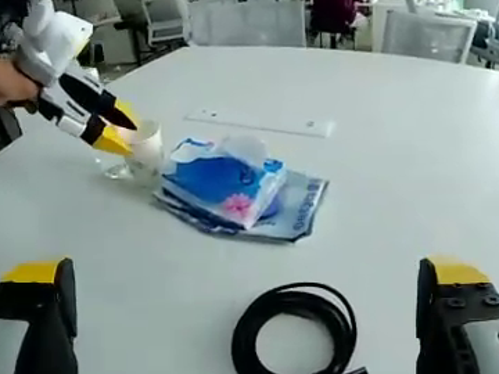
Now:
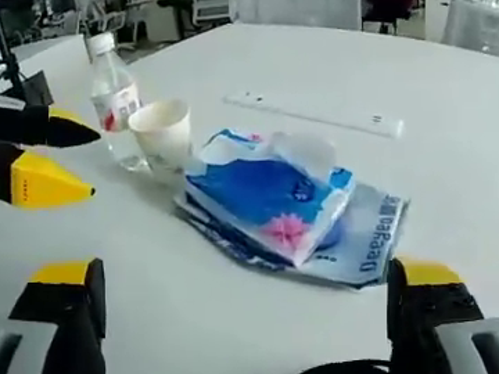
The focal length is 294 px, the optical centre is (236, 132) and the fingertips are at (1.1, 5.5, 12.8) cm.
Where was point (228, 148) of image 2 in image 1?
[191, 151]
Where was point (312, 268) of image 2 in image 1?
[258, 230]
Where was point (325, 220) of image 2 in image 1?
[262, 194]
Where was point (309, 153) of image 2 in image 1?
[248, 149]
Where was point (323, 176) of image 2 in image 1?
[259, 164]
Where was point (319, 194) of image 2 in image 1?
[257, 177]
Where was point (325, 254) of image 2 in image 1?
[267, 220]
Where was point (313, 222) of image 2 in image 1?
[255, 197]
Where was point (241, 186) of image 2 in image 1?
[203, 177]
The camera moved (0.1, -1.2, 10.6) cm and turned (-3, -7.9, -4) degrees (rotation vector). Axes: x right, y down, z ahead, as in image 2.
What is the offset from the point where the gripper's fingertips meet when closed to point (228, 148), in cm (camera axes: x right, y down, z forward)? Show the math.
Same point in image 1: (191, 151)
Lens distortion: small
Without the rotation = (191, 151) rotated by (3, 7.9, 4) degrees = (231, 134)
Disparity in y = 134 - 148 = -14 px
Pixels from centre = 134 - 132 = 2 px
Depth = (focal length * move down - pixels from centre * move ahead) / disparity = (294 * (-1.2) - 2 * 10.6) / (-14) = (-352.8 - 21.2) / (-14) = -374 / (-14) = 26.7 cm
Right of the camera = (x - centre x) * depth / focal length = (228 - 236) * 26.7 / 294 = -0.7 cm
Down from the camera = (y - centre y) * depth / focal length = (148 - 132) * 26.7 / 294 = 1.5 cm
Offset = (right, down, depth) - fingertips = (-0.7, 1.5, 26.7) - (1.1, 5.5, 12.8) = (-1.8, -4.0, 13.9) cm
If I closed now, would that point be between the fingertips? no
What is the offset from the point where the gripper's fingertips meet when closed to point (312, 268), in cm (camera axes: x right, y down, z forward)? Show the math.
Same point in image 1: (258, 230)
Lens distortion: too large to triangulate
Depth ≈ 21.5 cm
Right of the camera ≈ 6.2 cm
Down from the camera ≈ 11.1 cm
Offset = (right, down, depth) - fingertips = (6.2, 11.1, 21.5) - (1.1, 5.5, 12.8) = (5.1, 5.6, 8.7) cm
If I closed now, would that point be between the fingertips? no
